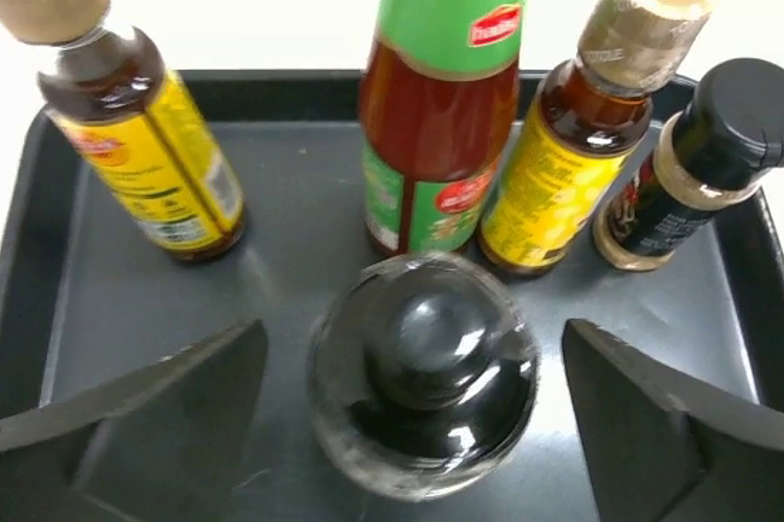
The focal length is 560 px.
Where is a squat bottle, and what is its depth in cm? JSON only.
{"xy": [419, 377], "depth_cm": 11.6}
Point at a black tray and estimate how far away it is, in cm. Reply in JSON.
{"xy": [70, 320], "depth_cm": 23.9}
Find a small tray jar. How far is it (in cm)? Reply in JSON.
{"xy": [703, 157], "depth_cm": 18.8}
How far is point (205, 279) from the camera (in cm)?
25.0
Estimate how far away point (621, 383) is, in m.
0.104
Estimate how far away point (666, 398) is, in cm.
8.8
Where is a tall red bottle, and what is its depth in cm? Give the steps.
Pixel: (440, 107)
Endpoints: (363, 79), (518, 93)
Apparent span = √((518 - 363)² + (93 - 79)²) = 156 px
Actual span ≈ 4.6 cm
Depth = focal length · actual span / apparent span = 560 · 4.6 / 156 = 16.5 cm
